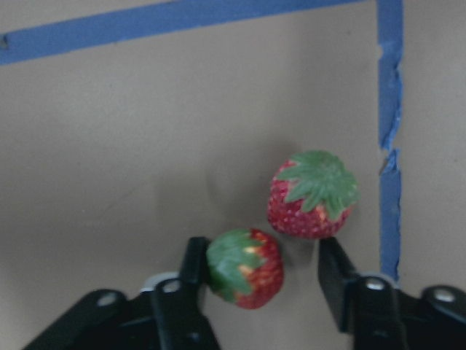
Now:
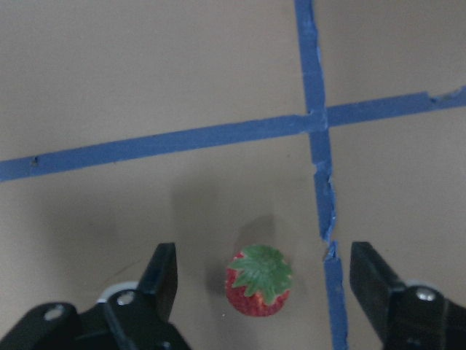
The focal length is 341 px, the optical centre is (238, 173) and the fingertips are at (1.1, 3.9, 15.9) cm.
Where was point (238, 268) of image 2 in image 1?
[290, 177]
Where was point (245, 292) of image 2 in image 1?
[303, 206]
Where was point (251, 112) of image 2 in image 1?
out of view
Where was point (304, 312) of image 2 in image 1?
[355, 237]
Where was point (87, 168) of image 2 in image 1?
[77, 51]
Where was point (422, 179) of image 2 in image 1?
out of view
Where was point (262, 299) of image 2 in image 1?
[325, 214]
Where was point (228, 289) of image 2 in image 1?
[278, 205]
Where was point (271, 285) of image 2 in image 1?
[337, 195]
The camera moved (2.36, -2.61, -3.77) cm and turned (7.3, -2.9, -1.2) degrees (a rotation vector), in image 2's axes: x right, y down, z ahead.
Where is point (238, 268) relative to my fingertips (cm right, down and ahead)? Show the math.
Same point in image 1: (290, 177)
Lens distortion: small
Without the rotation = (290, 177) rotated by (-7.3, 2.9, 1.2) degrees = (308, 222)
Shift in x = 308 - 238 = 70 px
Pixels from centre = 308 - 238 = 70 px
Depth = (focal length · move right - pixels from centre · move ahead) / shift = (341 · 2.36 - 70 · (-3.77)) / 70 = (804.76 - (-263.9)) / 70 = 1068.66 / 70 = 15.3 cm
Right of the camera = (x - centre x) · depth / focal length = (238 - 238) · 15.3 / 341 = 0.0 cm
Down from the camera = (y - centre y) · depth / focal length = (268 - 173) · 15.3 / 341 = 4.3 cm
From the fingertips = (right, down, depth) - fingertips = (0.0, 4.3, 15.3) - (1.1, 3.9, 15.9) = (-1.1, 0.4, -0.6) cm
Would closing now pinch that exact spot? yes
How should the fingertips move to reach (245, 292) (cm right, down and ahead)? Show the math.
Same point in image 1: (303, 206)
Lens distortion: small
Without the rotation = (303, 206) rotated by (-7.3, 2.9, 1.2) degrees = (321, 253)
Shift in x = 321 - 245 = 76 px
Pixels from centre = 321 - 238 = 83 px
Depth = (focal length · move right - pixels from centre · move ahead) / shift = (341 · 2.36 - 83 · (-3.77)) / 76 = (804.76 - (-312.91)) / 76 = 1117.67 / 76 = 14.7 cm
Right of the camera = (x - centre x) · depth / focal length = (245 - 238) · 14.7 / 341 = 0.3 cm
Down from the camera = (y - centre y) · depth / focal length = (292 - 173) · 14.7 / 341 = 5.1 cm
From the fingertips = (right, down, depth) - fingertips = (0.3, 5.1, 14.7) - (1.1, 3.9, 15.9) = (-0.8, 1.2, -1.2) cm
Would closing now pinch that exact spot? yes
